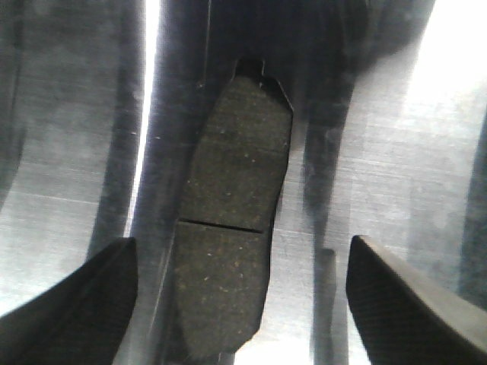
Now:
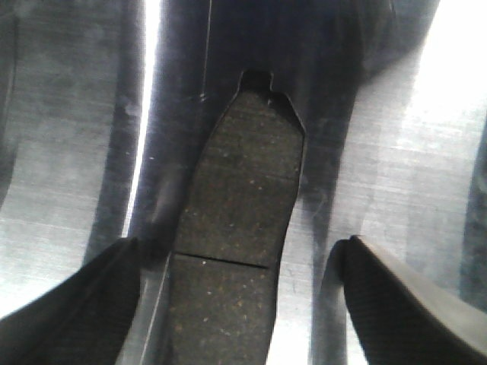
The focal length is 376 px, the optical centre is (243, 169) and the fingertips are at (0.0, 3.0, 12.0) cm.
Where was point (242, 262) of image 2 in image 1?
[238, 227]
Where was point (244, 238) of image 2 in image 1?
[240, 205]
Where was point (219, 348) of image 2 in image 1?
[219, 304]
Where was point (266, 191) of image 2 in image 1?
[259, 163]
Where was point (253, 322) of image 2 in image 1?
[248, 279]
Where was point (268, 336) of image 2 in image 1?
[262, 292]
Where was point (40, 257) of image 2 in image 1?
[56, 228]
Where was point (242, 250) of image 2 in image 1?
[238, 216]
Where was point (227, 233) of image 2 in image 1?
[224, 201]
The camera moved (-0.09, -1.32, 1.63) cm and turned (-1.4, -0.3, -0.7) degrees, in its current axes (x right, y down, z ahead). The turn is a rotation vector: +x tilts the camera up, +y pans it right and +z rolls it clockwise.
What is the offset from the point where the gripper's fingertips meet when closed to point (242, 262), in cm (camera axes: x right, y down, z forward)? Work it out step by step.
Match in image 1: (238, 227)
Lens distortion: small
Corrected for the turn = (238, 227) rotated by (1.4, 0.3, 0.7) degrees = (239, 218)
Disparity in y = 218 − 262 = -44 px
Pixels from centre = 218 − 169 = 49 px
Depth = (focal length × move down − pixels from centre × move ahead) ÷ disparity = (376 × (-1.32) − 49 × 1.63) ÷ (-44) = (-496.32 − 79.87) ÷ (-44) = -576.19 ÷ (-44) = 13.1 cm
Right of the camera = (x − centre x) × depth ÷ focal length = (242 − 243) × 13.1 ÷ 376 = 0.0 cm
Down from the camera = (y − centre y) × depth ÷ focal length = (262 − 169) × 13.1 ÷ 376 = 3.2 cm
Offset = (right, down, depth) − fingertips = (0.0, 3.2, 13.1) − (0.0, 3.0, 12.0) = (0.0, 0.2, 1.1) cm
Would the fingertips close on that exact spot? maybe
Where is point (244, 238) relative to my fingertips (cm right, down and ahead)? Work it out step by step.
Match in image 1: (240, 205)
Lens distortion: small
Corrected for the turn = (240, 205) rotated by (1.4, 0.3, 0.7) degrees = (242, 196)
Disparity in y = 196 − 238 = -42 px
Pixels from centre = 196 − 169 = 27 px
Depth = (focal length × move down − pixels from centre × move ahead) ÷ disparity = (376 × (-1.32) − 27 × 1.63) ÷ (-42) = (-496.32 − 44.01) ÷ (-42) = -540.33 ÷ (-42) = 12.9 cm
Right of the camera = (x − centre x) × depth ÷ focal length = (244 − 243) × 12.9 ÷ 376 = 0.0 cm
Down from the camera = (y − centre y) × depth ÷ focal length = (238 − 169) × 12.9 ÷ 376 = 2.4 cm
Offset = (right, down, depth) − fingertips = (0.0, 2.4, 12.9) − (0.0, 3.0, 12.0) = (0.0, -0.6, 0.9) cm
Would the fingertips close on that exact spot? maybe
